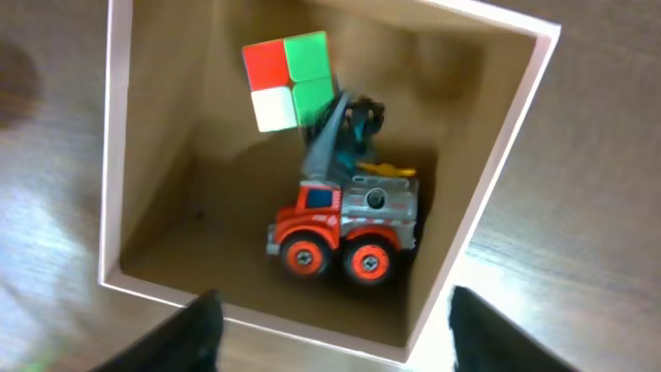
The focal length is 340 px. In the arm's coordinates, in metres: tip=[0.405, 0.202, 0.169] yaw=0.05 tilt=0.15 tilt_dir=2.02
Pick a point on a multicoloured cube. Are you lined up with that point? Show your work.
Multicoloured cube: at (287, 62)
Going straight down, the gripper lands at: (340, 179)
Offset right in the picture: about -0.031 m
Offset up in the picture: about 0.074 m
Picture right, in the arm's axes = (cos(yaw), sin(yaw)) = (cos(0.05), sin(0.05)) = (0.999, 0.050)
Picture up, in the arm's axes = (-sin(yaw), cos(yaw)) = (-0.050, 0.999)
Move = offset right * picture right + offset up * picture up = -0.031 * (0.999, 0.050) + 0.074 * (-0.050, 0.999) = (-0.035, 0.072) m
Goal = tip + move = (0.405, 0.202) + (-0.035, 0.072) = (0.370, 0.274) m
Length of the move = sqrt((-0.035)^2 + 0.072^2) = 0.080 m
Lined up (within 0.02 m)? 0.080 >= 0.02, so no
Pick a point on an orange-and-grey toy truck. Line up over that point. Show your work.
Orange-and-grey toy truck: at (349, 220)
Going straight down, the gripper lands at: (340, 179)
Offset right in the picture: about 0.007 m
Offset up in the picture: about -0.025 m
Picture right, in the arm's axes = (cos(yaw), sin(yaw)) = (cos(0.05), sin(0.05)) = (0.999, 0.050)
Picture up, in the arm's axes = (-sin(yaw), cos(yaw)) = (-0.050, 0.999)
Move = offset right * picture right + offset up * picture up = 0.007 * (0.999, 0.050) + (-0.025) * (-0.050, 0.999) = (0.008, -0.025) m
Goal = tip + move = (0.405, 0.202) + (0.008, -0.025) = (0.413, 0.177) m
Length of the move = sqrt(0.008^2 + (-0.025)^2) = 0.026 m
Lined up already (within 0.02 m)? 0.026 >= 0.02, so no
